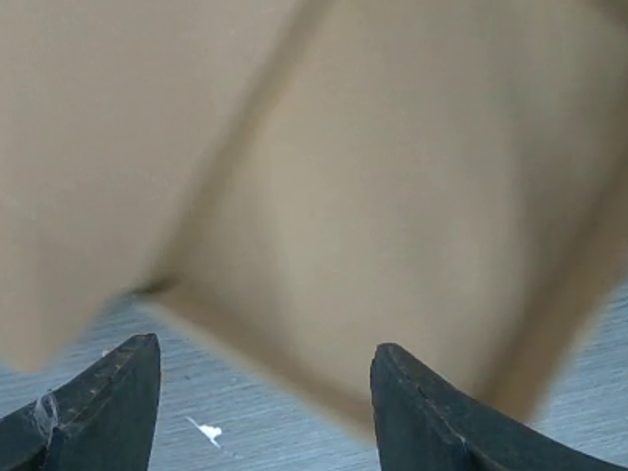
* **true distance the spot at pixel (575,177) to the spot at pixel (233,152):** 7.2 inches
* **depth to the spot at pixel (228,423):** 12.8 inches
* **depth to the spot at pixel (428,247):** 13.3 inches
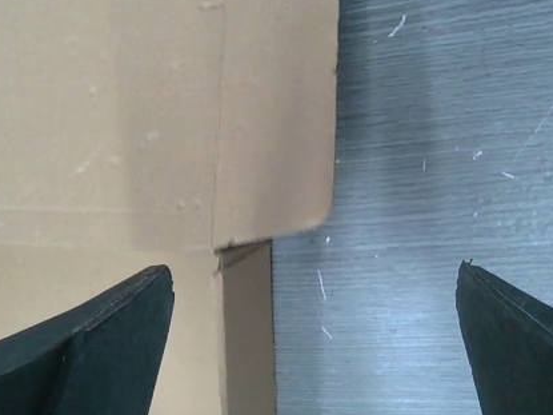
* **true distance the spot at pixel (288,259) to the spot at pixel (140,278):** 6.1 inches
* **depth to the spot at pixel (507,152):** 9.5 inches
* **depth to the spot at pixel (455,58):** 9.6 inches
